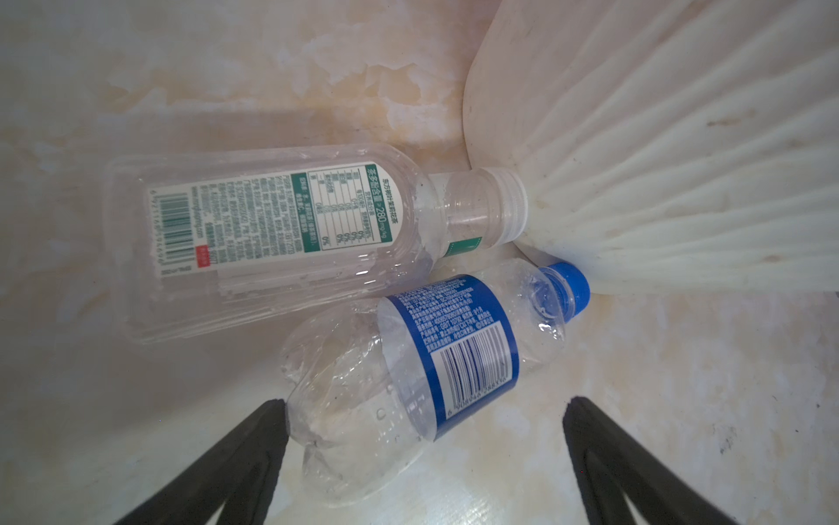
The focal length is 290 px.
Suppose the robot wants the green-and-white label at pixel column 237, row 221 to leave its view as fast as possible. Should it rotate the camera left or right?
right
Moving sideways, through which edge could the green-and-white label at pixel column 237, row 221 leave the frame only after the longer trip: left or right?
right
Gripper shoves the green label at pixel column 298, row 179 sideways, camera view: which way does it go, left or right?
left
